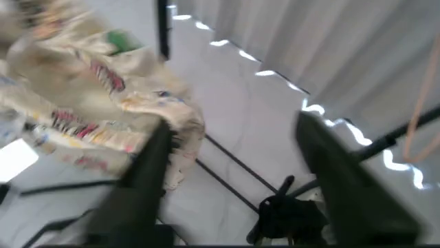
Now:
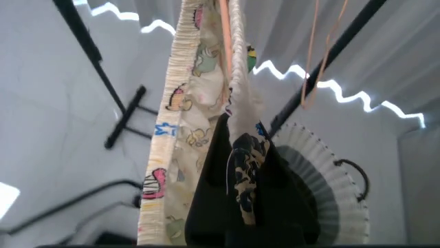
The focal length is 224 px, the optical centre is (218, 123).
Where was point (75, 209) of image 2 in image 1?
[88, 195]
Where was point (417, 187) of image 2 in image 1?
out of view
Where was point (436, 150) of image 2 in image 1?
out of view
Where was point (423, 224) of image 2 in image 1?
out of view
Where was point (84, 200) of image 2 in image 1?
[100, 188]
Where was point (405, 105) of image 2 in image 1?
out of view
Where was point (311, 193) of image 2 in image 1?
out of view
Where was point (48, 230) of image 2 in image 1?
[56, 206]
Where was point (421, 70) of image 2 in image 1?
out of view
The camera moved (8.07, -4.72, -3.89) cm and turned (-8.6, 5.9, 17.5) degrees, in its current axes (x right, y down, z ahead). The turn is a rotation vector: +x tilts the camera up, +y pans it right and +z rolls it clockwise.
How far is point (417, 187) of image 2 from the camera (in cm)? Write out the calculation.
Match in image 1: out of view, so can't triangulate
Depth by eye ≈ 123.8 cm
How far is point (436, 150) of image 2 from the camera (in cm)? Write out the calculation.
Match in image 1: out of view, so can't triangulate
Depth by eye ≈ 120.6 cm
